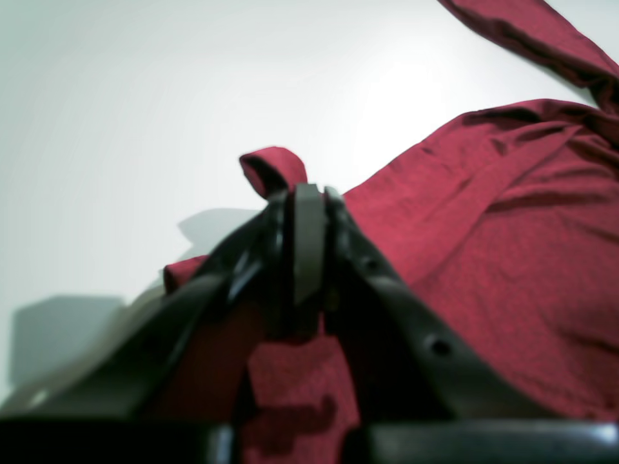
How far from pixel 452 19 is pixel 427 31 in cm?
5.0

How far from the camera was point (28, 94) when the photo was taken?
207mm

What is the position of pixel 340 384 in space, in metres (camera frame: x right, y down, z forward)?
(0.014, 0.071, 0.163)

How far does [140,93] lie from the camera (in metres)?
0.23

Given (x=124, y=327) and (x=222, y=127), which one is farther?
(x=222, y=127)

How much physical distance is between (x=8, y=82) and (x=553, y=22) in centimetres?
52.2

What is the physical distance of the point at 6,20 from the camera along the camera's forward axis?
0.23m

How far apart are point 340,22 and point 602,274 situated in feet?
0.94

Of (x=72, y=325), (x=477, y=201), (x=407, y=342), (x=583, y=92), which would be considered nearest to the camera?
(x=407, y=342)

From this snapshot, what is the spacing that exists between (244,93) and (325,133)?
0.06 metres

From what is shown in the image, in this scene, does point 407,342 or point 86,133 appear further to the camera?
point 86,133

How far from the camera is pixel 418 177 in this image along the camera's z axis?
0.737ft

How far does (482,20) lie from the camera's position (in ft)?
1.22

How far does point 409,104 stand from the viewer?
0.943 feet

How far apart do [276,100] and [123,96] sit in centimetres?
10.0

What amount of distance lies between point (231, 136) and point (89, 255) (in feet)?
0.36

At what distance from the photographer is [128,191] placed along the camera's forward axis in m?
0.19

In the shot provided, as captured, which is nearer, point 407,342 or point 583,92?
point 407,342

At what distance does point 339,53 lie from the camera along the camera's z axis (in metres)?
0.30

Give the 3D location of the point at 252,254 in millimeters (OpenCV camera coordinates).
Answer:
(-15, 6, 90)

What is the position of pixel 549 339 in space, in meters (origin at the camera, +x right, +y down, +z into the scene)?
(0.136, 0.061, 0.199)

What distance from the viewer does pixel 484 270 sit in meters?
0.21

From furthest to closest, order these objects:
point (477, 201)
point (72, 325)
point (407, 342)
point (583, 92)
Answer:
point (583, 92) > point (477, 201) > point (72, 325) > point (407, 342)
